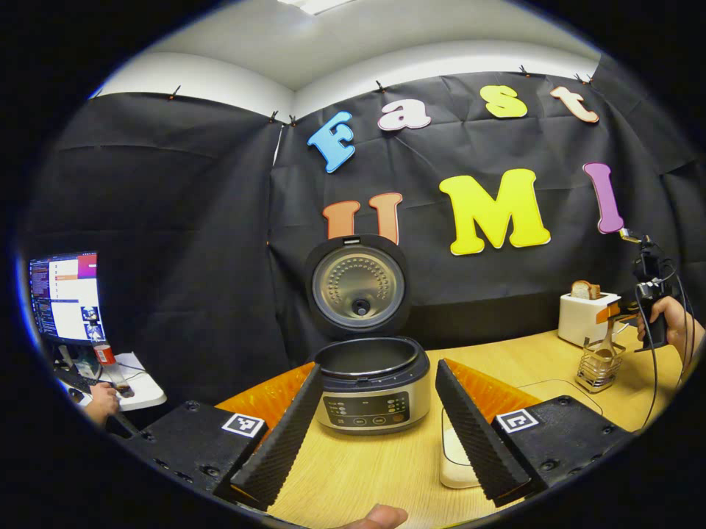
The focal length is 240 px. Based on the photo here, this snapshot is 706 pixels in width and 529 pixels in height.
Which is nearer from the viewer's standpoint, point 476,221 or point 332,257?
point 332,257

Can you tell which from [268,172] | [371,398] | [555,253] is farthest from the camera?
[268,172]

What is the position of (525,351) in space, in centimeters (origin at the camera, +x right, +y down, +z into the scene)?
(46.7, 27.7, 47.0)

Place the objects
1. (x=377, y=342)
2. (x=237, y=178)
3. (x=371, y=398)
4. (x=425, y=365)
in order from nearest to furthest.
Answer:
(x=371, y=398)
(x=425, y=365)
(x=377, y=342)
(x=237, y=178)

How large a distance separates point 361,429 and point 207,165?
112.0 centimetres

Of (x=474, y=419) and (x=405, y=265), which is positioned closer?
(x=474, y=419)

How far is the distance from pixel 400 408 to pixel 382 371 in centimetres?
6.5

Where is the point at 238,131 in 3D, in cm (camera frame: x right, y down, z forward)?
(-59.7, -74.6, 87.8)

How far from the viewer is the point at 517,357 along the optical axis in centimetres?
45.5

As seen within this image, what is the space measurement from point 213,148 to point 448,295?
1.183 metres

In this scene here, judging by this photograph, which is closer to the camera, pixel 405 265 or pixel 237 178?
pixel 405 265

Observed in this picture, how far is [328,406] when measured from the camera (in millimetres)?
264

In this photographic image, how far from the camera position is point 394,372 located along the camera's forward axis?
0.287 metres

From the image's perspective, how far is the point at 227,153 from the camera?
848mm

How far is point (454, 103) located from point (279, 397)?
3.442ft

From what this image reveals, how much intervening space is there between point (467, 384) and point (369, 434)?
26.8 cm

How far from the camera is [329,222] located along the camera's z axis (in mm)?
874

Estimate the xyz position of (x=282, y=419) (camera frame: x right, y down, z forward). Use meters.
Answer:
(-0.034, 0.077, 0.078)

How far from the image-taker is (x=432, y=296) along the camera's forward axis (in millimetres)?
692

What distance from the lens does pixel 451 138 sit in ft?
2.164

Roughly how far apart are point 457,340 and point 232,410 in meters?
0.742

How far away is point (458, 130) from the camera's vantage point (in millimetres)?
645

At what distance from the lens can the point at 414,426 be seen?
28.3cm
